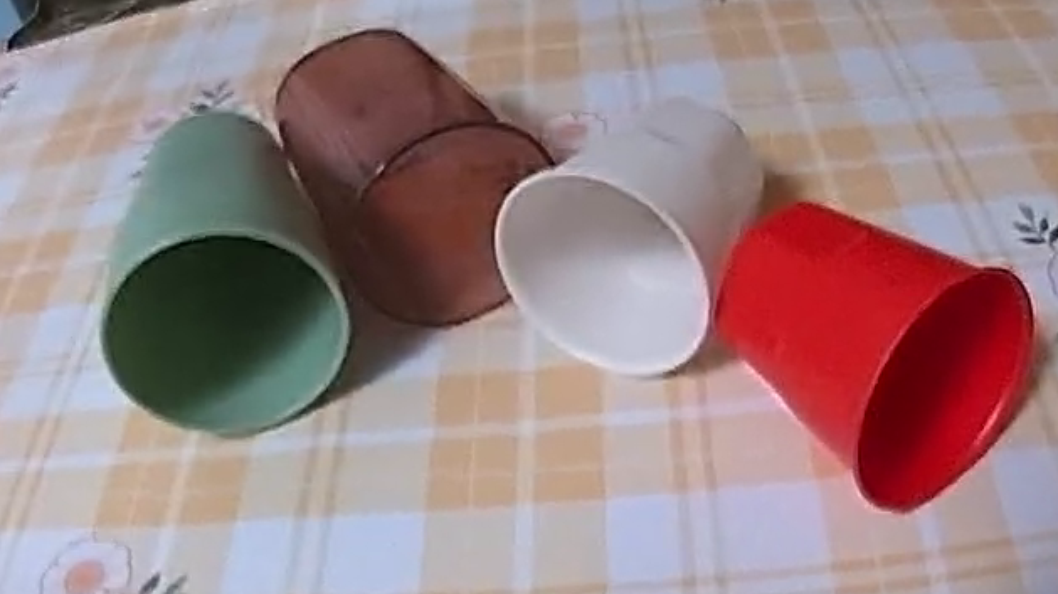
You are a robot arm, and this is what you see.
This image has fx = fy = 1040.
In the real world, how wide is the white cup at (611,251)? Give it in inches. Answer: 2.3 in
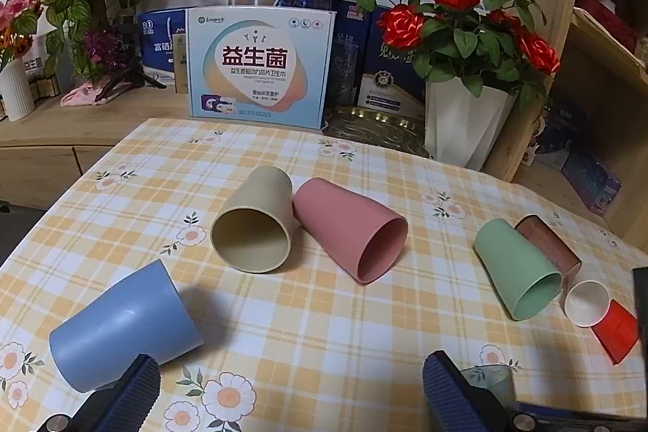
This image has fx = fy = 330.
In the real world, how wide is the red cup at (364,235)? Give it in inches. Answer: 2.5 in
